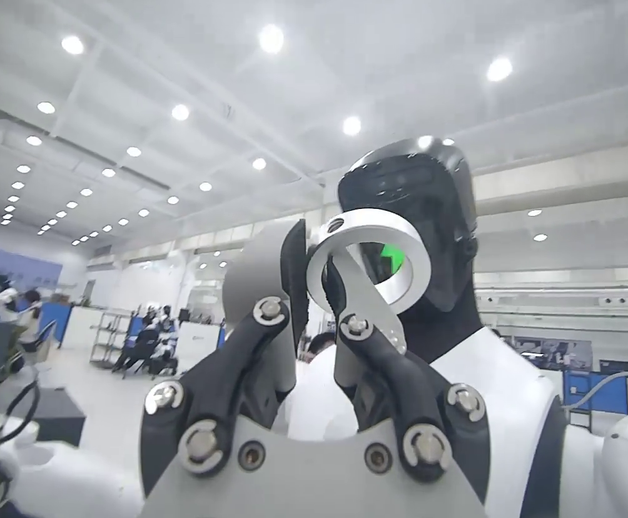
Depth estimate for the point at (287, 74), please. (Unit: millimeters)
3295 millimeters
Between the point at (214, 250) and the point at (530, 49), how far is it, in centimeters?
633.2 centimeters
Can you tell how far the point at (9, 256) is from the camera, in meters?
5.651 meters
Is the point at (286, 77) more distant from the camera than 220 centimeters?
yep
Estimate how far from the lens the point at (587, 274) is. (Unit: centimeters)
492.0 centimeters
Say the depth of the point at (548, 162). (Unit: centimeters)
386.8 centimeters
